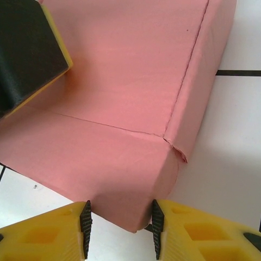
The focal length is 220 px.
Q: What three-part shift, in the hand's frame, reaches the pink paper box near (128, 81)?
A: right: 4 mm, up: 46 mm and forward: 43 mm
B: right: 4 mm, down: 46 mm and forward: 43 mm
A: A
